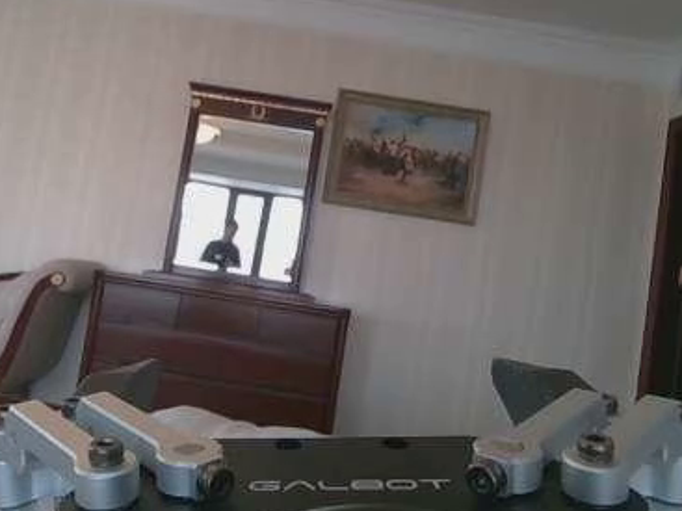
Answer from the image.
measured depth of point (264,216): 3.68 meters.
point (348,300) depth (from camera): 3.73 meters.
depth to point (651,179): 3.90 meters.
